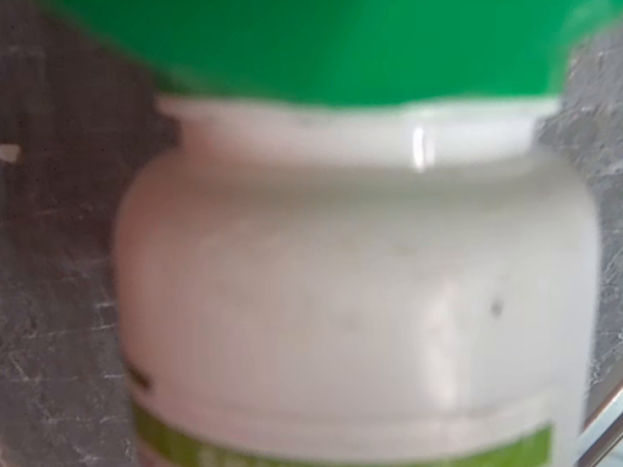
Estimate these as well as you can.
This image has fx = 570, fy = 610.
**Is the spot at <106, 107> less than 5.9 in away from where the picture was taken? Reply YES or NO.**
YES

**Length of the straight line joining the spot at <111, 445> and the spot at <106, 107> in inches?**
4.4

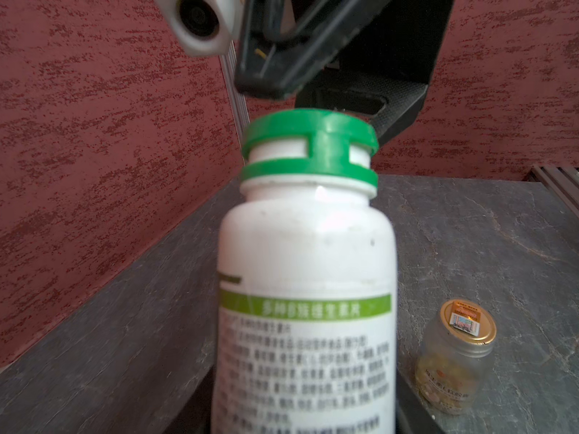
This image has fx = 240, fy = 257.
**Is the spot at <544, 149> less than 8.1 in away from where the picture was taken? Reply YES or NO.**
NO

**Length of the straight line joining the spot at <521, 324> and the spot at <343, 216> in inches?**
13.6

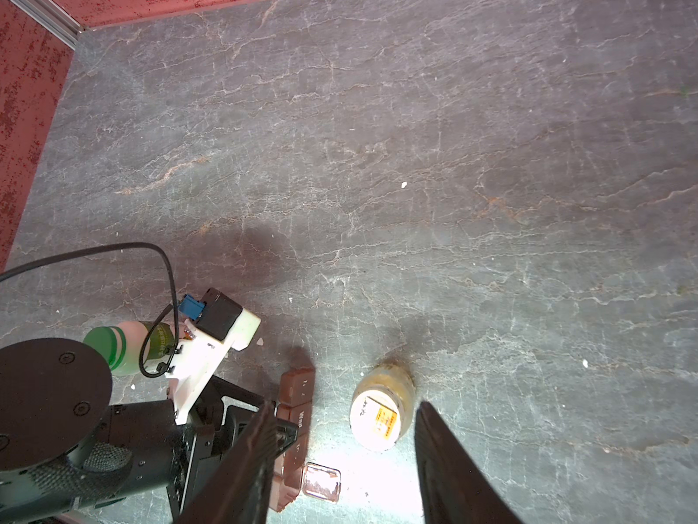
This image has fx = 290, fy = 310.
**Is the spot at <584, 220> less than 19 in away from where the picture was taken? Reply YES or NO.**
YES

**Length of the straight line joining the spot at <414, 190> and the spot at <198, 114> in inches?**
13.7

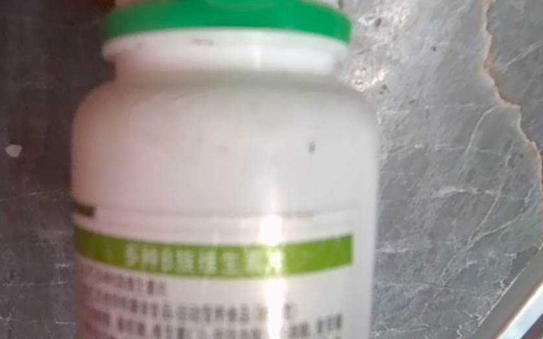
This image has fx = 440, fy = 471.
**Is the spot at <530, 257> less than 16 in away from where the picture was taken? Reply YES or NO.**
YES

**Length of the straight line joining the spot at <132, 27> and the spot at <291, 210> in inches?**
1.2

